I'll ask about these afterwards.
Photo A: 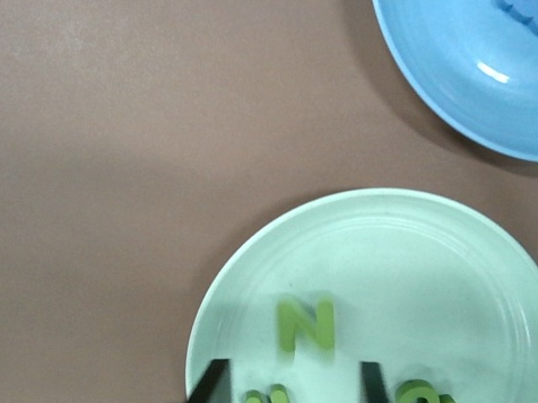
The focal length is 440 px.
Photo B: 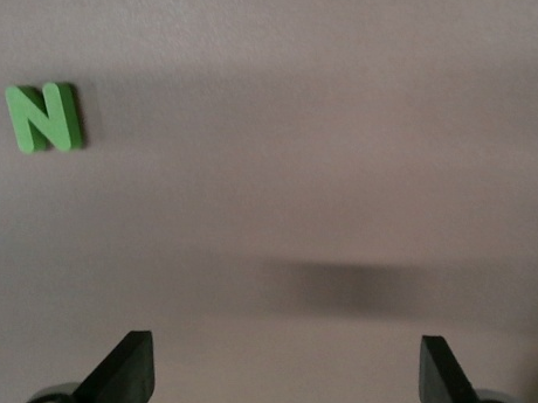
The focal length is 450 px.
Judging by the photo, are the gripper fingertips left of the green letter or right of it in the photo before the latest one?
Left.
